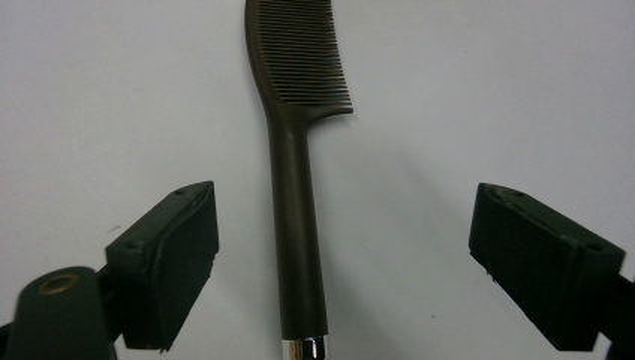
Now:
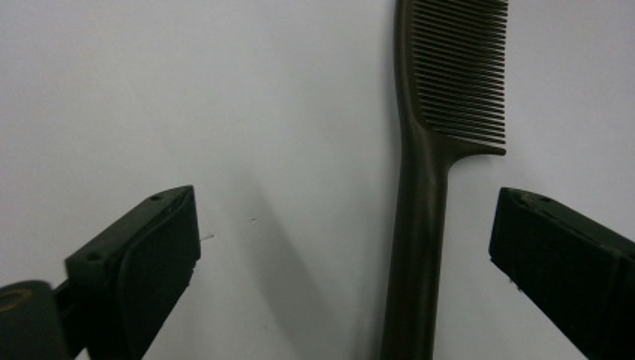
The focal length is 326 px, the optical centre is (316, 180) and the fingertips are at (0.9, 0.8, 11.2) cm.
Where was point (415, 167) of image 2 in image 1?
[279, 135]
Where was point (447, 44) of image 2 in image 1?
[287, 37]
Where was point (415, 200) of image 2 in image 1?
[283, 162]
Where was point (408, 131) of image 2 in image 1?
[268, 106]
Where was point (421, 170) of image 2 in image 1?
[283, 136]
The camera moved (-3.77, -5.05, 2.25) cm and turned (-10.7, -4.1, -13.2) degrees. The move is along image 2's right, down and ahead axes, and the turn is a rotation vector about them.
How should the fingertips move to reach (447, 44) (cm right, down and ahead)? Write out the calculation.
Match in image 1: (287, 37)
Lens distortion: small
Corrected for the turn = (287, 37) rotated by (10.7, 4.1, 13.2) degrees = (353, -43)
Shift in x = 353 - 447 = -94 px
Pixels from centre = 353 - 316 = 37 px
Depth = (focal length * move right - pixels from centre * move ahead) / shift = (326 * (-3.77) - 37 * 2.25) / (-94) = (-1229.02 - 83.25) / (-94) = -1312.27 / (-94) = 14.0 cm
Right of the camera = (x - centre x) * depth / focal length = (447 - 316) * 14.0 / 326 = 5.6 cm
Down from the camera = (y - centre y) * depth / focal length = (44 - 180) * 14.0 / 326 = -5.8 cm
Offset = (right, down, depth) - fingertips = (5.6, -5.8, 14.0) - (0.9, 0.8, 11.2) = (4.7, -6.6, 2.8) cm
If I closed now, would that point be between the fingertips? no
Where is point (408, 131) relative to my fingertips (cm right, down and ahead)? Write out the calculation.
Match in image 1: (268, 106)
Lens distortion: small
Corrected for the turn = (268, 106) rotated by (10.7, 4.1, 13.2) degrees = (316, 32)
Shift in y = 32 - 131 = -99 px
Pixels from centre = 32 - 180 = -148 px
Depth = (focal length * move down - pixels from centre * move ahead) / shift = (326 * (-5.05) - (-148) * 2.25) / (-99) = (-1646.3 - (-333)) / (-99) = -1313.3 / (-99) = 13.3 cm
Right of the camera = (x - centre x) * depth / focal length = (408 - 316) * 13.3 / 326 = 3.8 cm
Down from the camera = (y - centre y) * depth / focal length = (131 - 180) * 13.3 / 326 = -2.0 cm
Offset = (right, down, depth) - fingertips = (3.8, -2.0, 13.3) - (0.9, 0.8, 11.2) = (2.9, -2.8, 2.1) cm
If I closed now, would that point be between the fingertips? no
